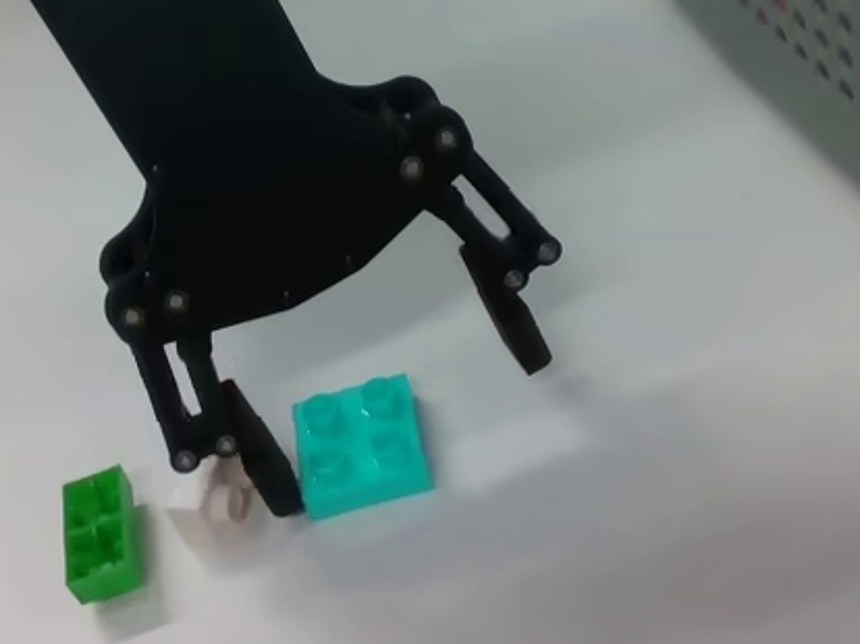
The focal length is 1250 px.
What's the minimum gripper opening that fits around the block at <356, 435> in cm? Tell me briefly. Answer: It measures about 3.1 centimeters.
distance camera the block at <356, 435>
Report lengths in cm. Tell me briefly. Answer: Its depth is about 32.0 centimeters.
